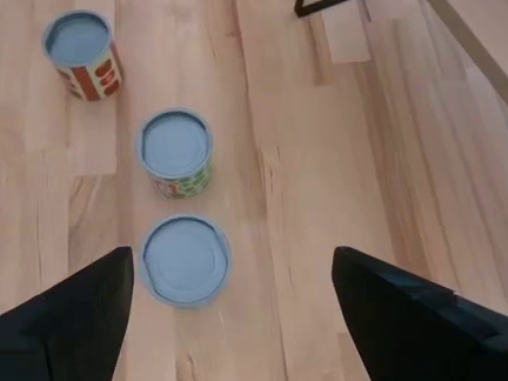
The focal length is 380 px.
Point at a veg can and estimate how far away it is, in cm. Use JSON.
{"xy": [186, 260], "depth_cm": 26.8}
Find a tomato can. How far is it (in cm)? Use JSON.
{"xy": [80, 52], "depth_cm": 35.4}
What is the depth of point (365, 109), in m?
0.389
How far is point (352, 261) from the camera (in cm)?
9.6
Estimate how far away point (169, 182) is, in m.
0.323
